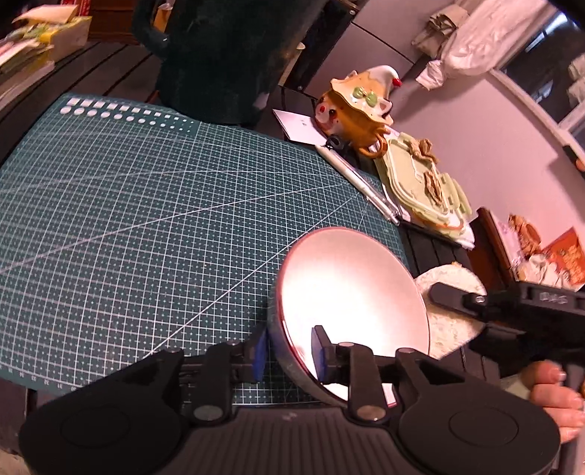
Q: Depth comparison between the cutting mat @ (143, 218) and the surface at (291, 211): which is farther?
(A) the cutting mat @ (143, 218)
(B) the surface at (291, 211)
A: B
Q: Check whether the distance from the camera to the surface at (234, 57) is below 10 cm.
(A) No
(B) Yes
A: A
Q: Depth of the surface at (501, 108) from the viewer?
(A) 29.6 cm
(B) 93.2 cm
(C) 52.5 cm
(D) 16.7 cm
A: B
Q: Which is further into the scene, the surface at (455, 103) or the surface at (126, 180)?
(A) the surface at (126, 180)
(B) the surface at (455, 103)
A: B
Q: Estimate the distance from the camera to the surface at (413, 394).
(A) 6.4 cm
(B) 12.9 cm
A: A
